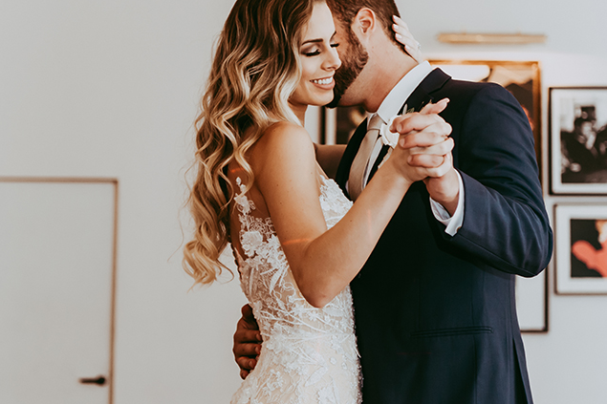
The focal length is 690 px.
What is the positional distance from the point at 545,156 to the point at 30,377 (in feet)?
7.95

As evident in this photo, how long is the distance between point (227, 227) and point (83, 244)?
152 centimetres

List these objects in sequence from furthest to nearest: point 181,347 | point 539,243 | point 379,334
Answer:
point 181,347 → point 379,334 → point 539,243

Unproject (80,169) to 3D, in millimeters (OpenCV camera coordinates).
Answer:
(-969, -142, 2995)

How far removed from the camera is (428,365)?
145cm

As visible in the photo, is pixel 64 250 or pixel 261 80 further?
pixel 64 250

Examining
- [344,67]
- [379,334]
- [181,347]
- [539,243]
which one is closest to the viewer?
[539,243]

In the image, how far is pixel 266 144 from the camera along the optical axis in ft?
4.82

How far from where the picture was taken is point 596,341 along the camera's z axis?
2990 millimetres

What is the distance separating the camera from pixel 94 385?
2987 millimetres

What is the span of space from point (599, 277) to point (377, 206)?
215cm

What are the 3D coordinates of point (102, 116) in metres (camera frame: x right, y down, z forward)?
(-0.88, -0.38, 3.00)

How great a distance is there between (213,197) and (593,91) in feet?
6.79

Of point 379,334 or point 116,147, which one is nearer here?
point 379,334

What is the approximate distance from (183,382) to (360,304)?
163 centimetres

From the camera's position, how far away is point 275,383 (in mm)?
1559

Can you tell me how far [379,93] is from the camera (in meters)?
1.88

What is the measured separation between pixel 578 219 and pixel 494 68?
0.75m

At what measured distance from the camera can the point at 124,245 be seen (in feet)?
9.80

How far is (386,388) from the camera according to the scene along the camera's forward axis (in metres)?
1.49

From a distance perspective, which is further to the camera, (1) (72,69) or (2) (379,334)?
(1) (72,69)

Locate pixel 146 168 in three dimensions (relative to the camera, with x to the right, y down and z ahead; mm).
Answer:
(-680, -146, 2988)

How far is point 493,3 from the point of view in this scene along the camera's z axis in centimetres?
300
